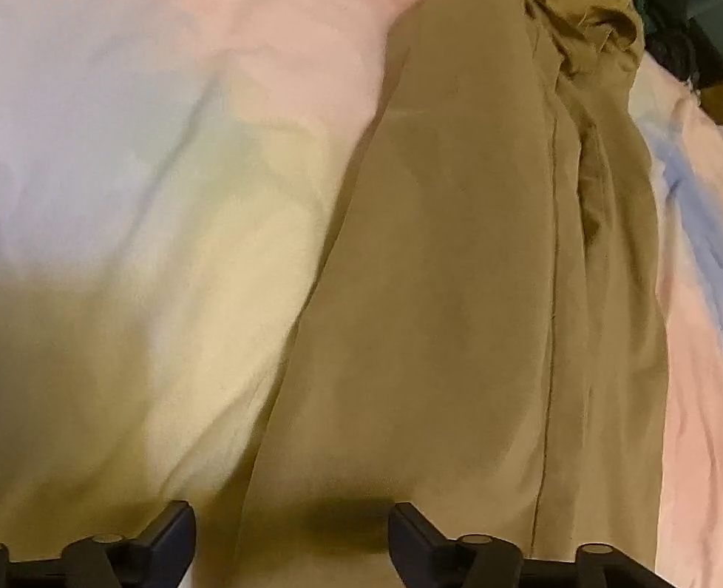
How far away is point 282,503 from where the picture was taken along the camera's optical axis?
14.3cm

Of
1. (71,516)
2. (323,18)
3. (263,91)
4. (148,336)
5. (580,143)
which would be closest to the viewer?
(71,516)

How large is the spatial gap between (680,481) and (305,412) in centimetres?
32.1

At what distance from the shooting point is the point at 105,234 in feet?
0.488

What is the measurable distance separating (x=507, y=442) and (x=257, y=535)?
0.088 meters

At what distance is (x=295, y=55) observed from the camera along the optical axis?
0.220 m

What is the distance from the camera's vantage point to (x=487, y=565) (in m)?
0.086

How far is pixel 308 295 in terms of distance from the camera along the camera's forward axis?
0.184 metres

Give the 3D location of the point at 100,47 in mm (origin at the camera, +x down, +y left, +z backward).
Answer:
(-93, 90, -168)

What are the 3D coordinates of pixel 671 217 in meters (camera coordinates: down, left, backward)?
(-0.082, -0.294, -0.457)

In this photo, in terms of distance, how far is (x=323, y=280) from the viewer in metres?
0.185

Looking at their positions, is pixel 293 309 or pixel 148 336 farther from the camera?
pixel 293 309

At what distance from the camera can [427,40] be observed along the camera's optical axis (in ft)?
0.857

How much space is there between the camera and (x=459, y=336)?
0.189 metres

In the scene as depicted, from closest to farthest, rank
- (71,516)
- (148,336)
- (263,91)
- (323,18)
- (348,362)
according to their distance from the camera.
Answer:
(71,516) → (148,336) → (348,362) → (263,91) → (323,18)

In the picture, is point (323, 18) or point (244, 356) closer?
point (244, 356)

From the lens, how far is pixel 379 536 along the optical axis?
0.452 ft

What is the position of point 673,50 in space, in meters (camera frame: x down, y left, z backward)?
(-0.637, -0.791, -1.116)

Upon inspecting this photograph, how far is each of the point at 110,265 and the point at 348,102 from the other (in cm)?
12.8

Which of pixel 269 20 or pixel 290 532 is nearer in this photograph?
pixel 290 532

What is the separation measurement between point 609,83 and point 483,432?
1.176 ft

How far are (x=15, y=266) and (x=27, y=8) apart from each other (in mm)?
106
